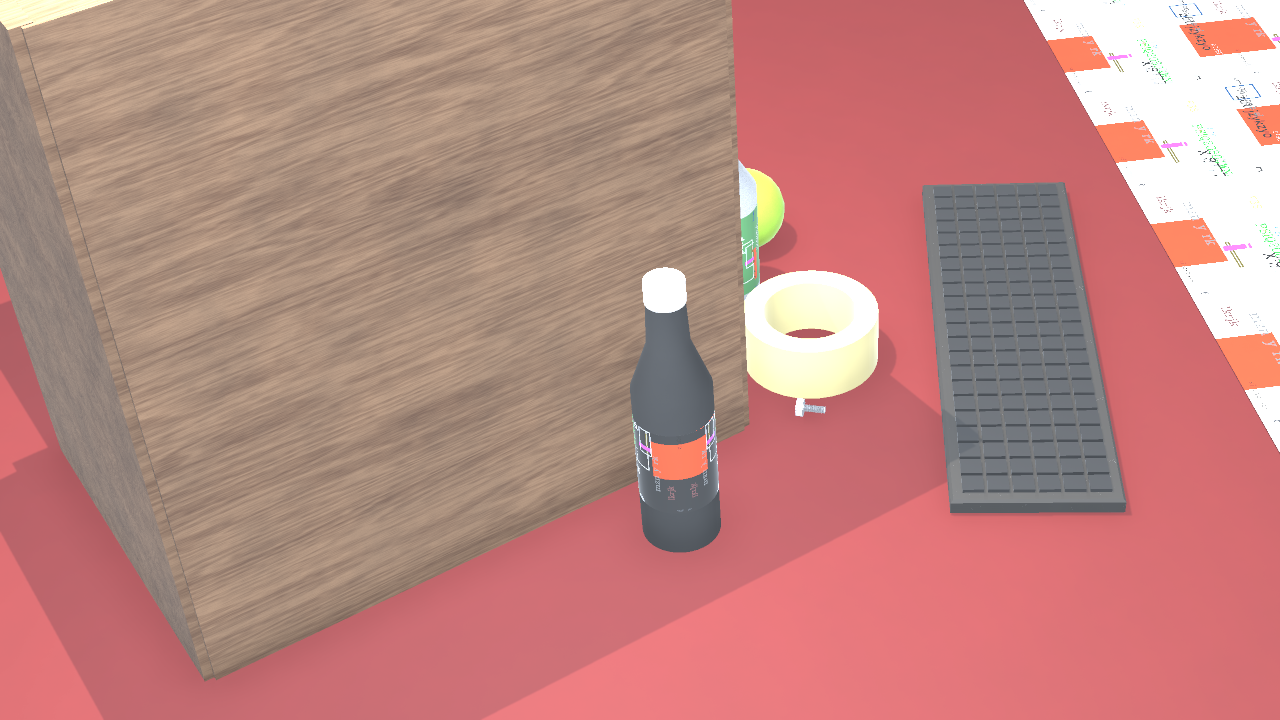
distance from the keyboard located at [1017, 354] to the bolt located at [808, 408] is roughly 0.18 meters
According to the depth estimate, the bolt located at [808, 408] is 1.56 meters from the camera.
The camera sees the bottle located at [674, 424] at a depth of 1.38 meters.
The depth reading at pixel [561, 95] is 1.29 meters.
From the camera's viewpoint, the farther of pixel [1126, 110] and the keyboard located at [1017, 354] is pixel [1126, 110].
